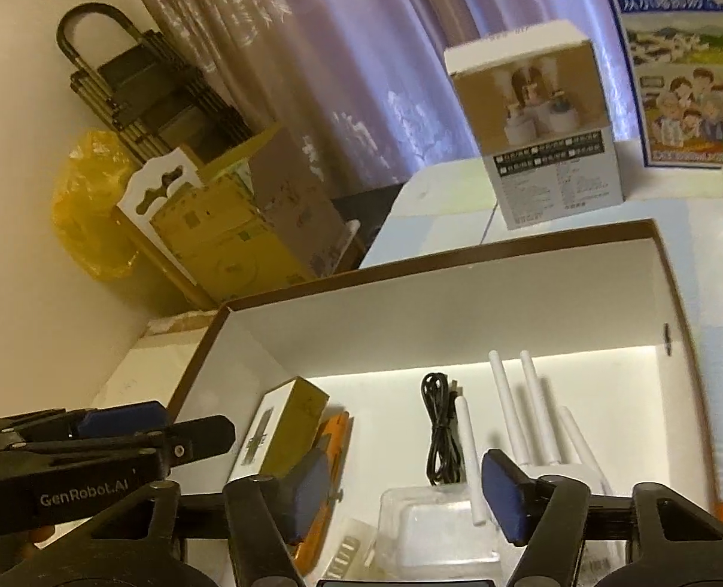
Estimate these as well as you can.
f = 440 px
Query: Quick sanity check: the spot at <712, 204> more than 0.5 meters out from the camera?
a: No
b: Yes
Result: a: No
Query: What's the z-distance of the spot at <388, 54> from the camera?
a: 0.82 meters
b: 1.35 meters
Result: b: 1.35 meters
Query: Given the spot at <586, 503> and the spot at <355, 537>, return the one farther from the camera.
a: the spot at <355, 537>
b: the spot at <586, 503>
Result: a: the spot at <355, 537>
